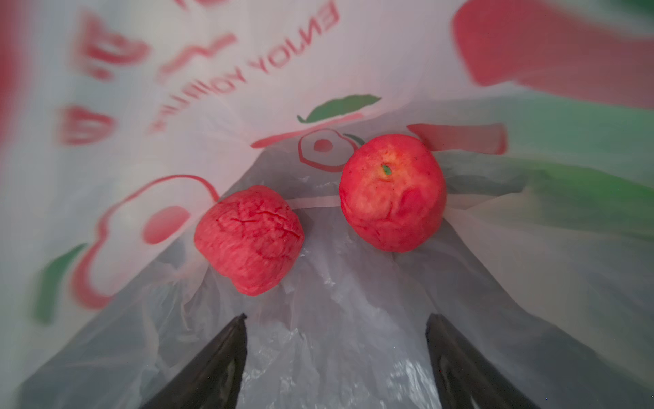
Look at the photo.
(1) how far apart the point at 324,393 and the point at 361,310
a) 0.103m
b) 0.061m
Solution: b
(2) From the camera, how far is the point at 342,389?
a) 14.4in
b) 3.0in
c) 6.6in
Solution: c
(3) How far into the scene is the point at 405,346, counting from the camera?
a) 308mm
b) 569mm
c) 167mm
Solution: c
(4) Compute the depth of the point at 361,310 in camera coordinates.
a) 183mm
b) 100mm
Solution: a
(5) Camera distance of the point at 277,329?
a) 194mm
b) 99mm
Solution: a
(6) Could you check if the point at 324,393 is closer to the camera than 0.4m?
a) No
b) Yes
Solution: b
